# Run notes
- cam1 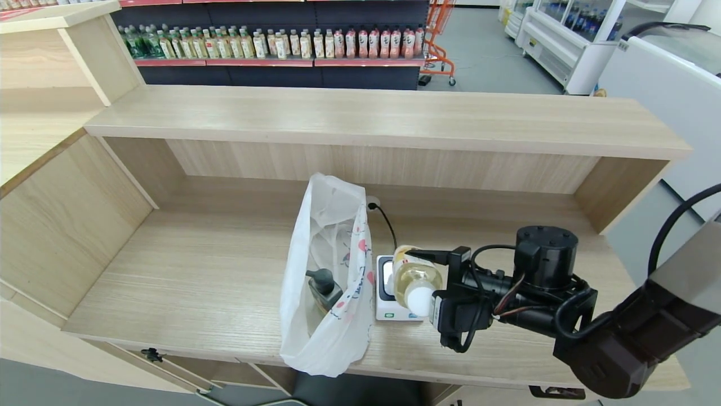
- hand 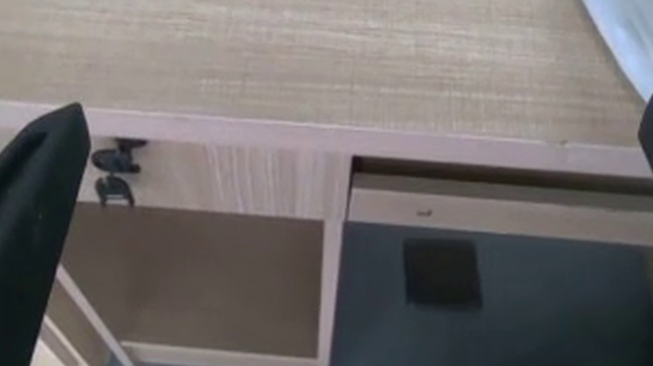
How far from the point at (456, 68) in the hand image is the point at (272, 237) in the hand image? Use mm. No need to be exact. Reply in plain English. It's about 622 millimeters.
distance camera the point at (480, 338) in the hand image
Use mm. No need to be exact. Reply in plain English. It's 1077 millimeters away.
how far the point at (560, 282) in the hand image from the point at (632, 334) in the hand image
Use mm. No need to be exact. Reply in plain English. Somewhere around 125 millimeters.
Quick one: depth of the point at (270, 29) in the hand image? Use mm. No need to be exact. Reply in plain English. Its depth is about 436 millimeters.
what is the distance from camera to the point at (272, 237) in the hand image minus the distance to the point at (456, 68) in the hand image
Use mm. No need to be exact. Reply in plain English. It's 583 millimeters deeper.
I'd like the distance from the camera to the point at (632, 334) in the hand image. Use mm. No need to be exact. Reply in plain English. About 1091 millimeters.
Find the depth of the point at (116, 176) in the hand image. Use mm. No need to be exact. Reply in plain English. Somewhere near 458 millimeters.
